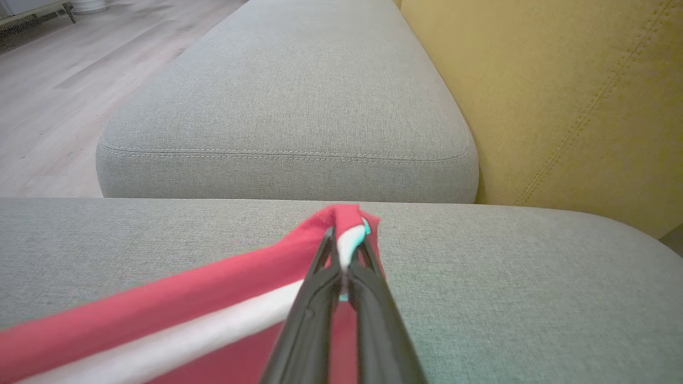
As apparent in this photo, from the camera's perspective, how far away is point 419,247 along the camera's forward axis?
0.200m

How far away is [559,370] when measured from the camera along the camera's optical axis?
0.141 meters

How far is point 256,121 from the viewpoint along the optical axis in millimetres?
345

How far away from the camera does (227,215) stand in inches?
8.56

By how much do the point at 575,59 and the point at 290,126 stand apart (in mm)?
321

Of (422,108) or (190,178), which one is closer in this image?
(190,178)

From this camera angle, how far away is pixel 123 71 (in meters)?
1.274

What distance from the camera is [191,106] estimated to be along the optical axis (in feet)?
1.167

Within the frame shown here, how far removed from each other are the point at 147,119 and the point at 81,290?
27.6cm

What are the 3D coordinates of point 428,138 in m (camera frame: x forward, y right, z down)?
(0.356, 0.117, -0.101)

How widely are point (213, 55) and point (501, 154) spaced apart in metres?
0.499

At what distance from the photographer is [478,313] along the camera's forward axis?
16.3 cm

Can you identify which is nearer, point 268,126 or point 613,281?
point 613,281

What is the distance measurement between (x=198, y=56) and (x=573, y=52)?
54.3cm

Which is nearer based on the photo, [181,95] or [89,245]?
[89,245]

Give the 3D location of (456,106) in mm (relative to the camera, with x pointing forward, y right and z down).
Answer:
(421, 184, -172)

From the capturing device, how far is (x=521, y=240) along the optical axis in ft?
0.704

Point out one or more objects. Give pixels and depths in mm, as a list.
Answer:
- yellow upholstered backrest (560, 96): 279 mm
